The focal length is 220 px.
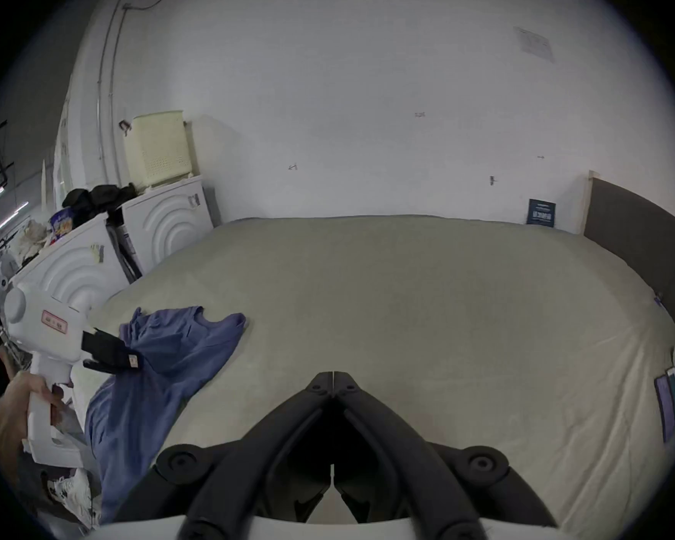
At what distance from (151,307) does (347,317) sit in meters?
0.568

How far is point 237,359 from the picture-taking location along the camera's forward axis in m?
0.317

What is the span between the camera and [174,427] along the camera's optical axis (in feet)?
0.657

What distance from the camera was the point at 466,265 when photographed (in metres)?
0.501

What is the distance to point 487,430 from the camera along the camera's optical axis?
17.1 centimetres

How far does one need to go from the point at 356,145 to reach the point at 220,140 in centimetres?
86.1

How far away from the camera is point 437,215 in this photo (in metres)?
0.946

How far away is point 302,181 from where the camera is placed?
3.527 ft

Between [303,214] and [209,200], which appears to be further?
[209,200]

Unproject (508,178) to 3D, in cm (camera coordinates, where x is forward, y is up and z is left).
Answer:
(74.6, 43.0, -78.4)

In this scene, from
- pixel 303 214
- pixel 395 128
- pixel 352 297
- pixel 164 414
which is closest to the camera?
pixel 164 414

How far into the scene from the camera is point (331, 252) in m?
0.641

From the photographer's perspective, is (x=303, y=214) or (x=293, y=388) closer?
(x=293, y=388)

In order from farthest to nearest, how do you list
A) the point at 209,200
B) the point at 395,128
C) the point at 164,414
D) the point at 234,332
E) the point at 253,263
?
the point at 209,200, the point at 395,128, the point at 253,263, the point at 234,332, the point at 164,414

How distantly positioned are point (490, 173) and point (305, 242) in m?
0.878

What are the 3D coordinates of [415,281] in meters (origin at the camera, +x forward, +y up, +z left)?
(0.462, -0.025, -0.174)

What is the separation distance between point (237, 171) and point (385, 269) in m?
1.129

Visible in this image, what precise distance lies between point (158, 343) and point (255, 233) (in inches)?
26.42

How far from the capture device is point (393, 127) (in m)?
0.821

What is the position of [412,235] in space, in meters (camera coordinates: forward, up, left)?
(0.719, 0.122, -0.260)

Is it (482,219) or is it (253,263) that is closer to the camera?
(253,263)

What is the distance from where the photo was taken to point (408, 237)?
0.702 meters

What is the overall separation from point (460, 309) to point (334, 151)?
904 mm
